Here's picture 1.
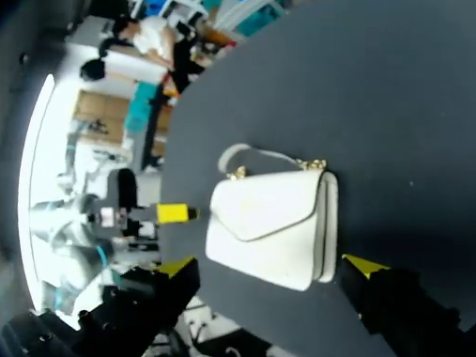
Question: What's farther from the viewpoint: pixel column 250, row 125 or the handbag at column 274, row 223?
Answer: pixel column 250, row 125

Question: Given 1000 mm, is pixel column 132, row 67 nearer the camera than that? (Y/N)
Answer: N

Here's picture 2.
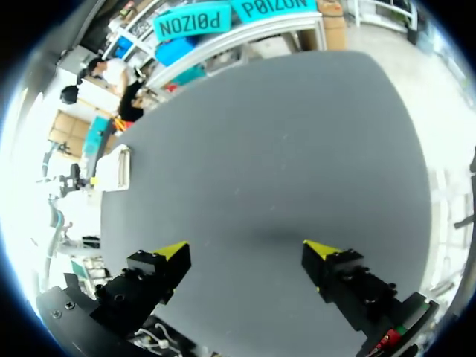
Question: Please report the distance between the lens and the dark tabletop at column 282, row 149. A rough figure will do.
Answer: 237 mm

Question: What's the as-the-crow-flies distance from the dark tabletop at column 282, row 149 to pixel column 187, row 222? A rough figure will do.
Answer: 219 mm

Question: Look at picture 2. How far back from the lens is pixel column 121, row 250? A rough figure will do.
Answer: 403 mm

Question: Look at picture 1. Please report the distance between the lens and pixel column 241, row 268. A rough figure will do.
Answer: 247 mm

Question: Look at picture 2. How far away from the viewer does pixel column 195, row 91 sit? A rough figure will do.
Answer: 379 mm

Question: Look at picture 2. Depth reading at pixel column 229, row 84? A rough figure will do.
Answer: 324 mm

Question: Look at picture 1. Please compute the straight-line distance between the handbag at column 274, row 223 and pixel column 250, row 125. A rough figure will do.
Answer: 218 mm

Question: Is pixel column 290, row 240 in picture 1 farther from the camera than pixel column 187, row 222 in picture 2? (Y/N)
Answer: N

